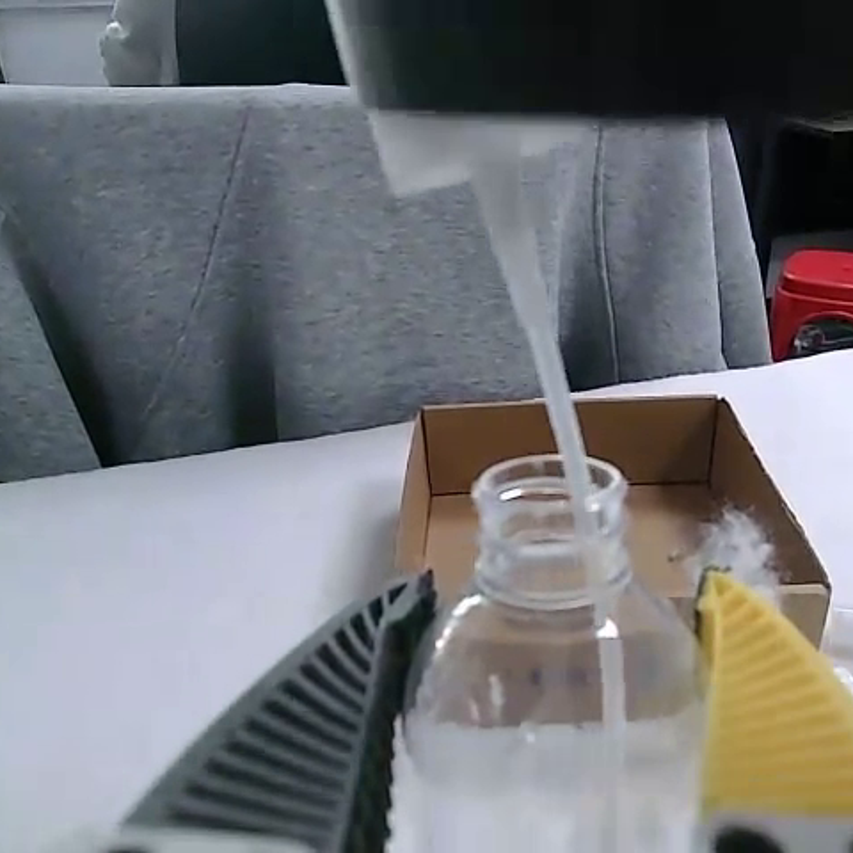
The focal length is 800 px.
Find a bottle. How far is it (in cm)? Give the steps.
Location: (514, 772)
Edge pixels: (420, 653), (699, 653)
Apparent span = 699 - 420 = 279 px
Physical span: about 4.0 cm
Depth = focal length * physical span / apparent span = 800 * 4.0 / 279 = 11.5 cm
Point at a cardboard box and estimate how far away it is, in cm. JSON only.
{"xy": [685, 454], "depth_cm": 44.7}
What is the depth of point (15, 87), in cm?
42.9
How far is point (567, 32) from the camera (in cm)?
8.2
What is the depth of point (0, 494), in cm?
45.7
